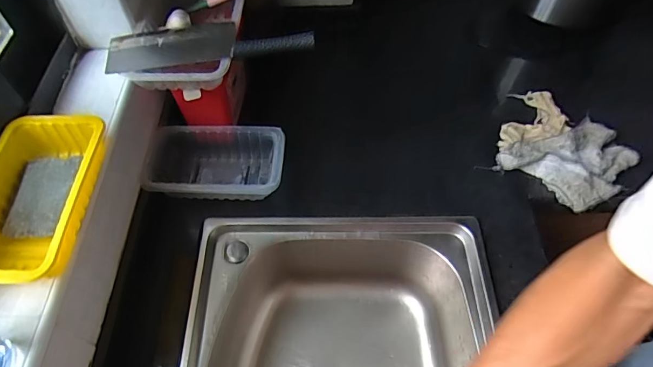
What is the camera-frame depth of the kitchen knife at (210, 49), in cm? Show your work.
Opposite edges: (106, 60), (311, 31)
Physical size across the view ≈ 29.4 cm
Size in pixels = √((311 − 106)² + (60 − 31)²) = 207 px
Focal length ≈ 410 px
Distance from the camera = focal length × physical size ÷ size in pixels = 410 × 29.4 ÷ 207 = 58.2 cm
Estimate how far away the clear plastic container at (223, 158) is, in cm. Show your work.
Opposite edges: (145, 162), (283, 167)
Physical size across the view ≈ 22.4 cm
Size in pixels = √((283 − 145)² + (167 − 162)²) = 138 px
Distance from the camera = focal length × physical size ÷ size in pixels = 410 × 22.4 ÷ 138 = 66.6 cm
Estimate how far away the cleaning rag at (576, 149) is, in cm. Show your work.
Opposite edges: (501, 125), (622, 189)
Physical size across the view ≈ 22.1 cm
Size in pixels = √((622 − 501)² + (189 − 125)²) = 137 px
Distance from the camera = focal length × physical size ÷ size in pixels = 410 × 22.1 ÷ 137 = 66.1 cm
